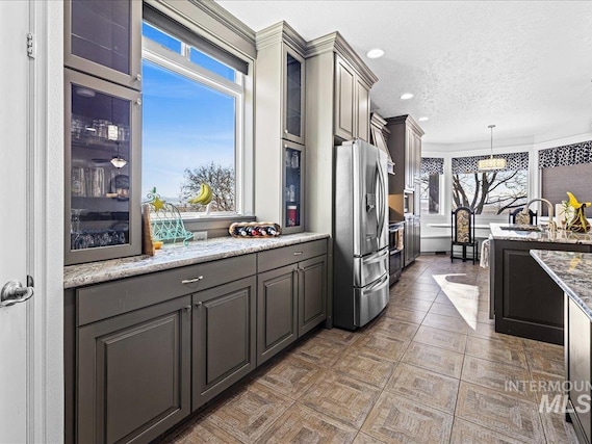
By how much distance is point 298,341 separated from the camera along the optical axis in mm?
2611

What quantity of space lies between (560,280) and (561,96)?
4.66 m

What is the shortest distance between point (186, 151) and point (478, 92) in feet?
13.1

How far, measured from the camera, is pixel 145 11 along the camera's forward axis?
2052 millimetres

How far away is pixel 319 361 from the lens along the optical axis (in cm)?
232

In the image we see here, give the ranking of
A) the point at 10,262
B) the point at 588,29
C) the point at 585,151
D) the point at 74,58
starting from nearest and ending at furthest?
the point at 10,262 < the point at 74,58 < the point at 588,29 < the point at 585,151

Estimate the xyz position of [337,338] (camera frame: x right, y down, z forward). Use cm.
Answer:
(37, 103, 272)

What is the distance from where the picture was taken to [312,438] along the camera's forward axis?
5.09 ft

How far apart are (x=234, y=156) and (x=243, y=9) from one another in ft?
3.83

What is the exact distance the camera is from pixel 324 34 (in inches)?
111

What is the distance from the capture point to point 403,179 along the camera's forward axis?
5.28 m

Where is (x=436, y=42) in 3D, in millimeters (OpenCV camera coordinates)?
(1340, -1714, 2917)

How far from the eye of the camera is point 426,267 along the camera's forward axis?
5793 mm

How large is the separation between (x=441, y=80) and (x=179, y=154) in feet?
10.9

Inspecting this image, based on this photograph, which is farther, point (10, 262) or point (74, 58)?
point (74, 58)

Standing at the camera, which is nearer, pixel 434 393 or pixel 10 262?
pixel 10 262

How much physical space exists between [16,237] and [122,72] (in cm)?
103

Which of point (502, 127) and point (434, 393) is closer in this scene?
point (434, 393)

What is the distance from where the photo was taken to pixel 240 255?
1.90m

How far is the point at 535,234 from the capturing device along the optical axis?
9.58ft

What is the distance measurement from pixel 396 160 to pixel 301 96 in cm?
295

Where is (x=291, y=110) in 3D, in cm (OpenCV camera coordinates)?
(-4, -106, 293)

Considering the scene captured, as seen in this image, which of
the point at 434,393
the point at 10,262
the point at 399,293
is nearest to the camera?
the point at 10,262
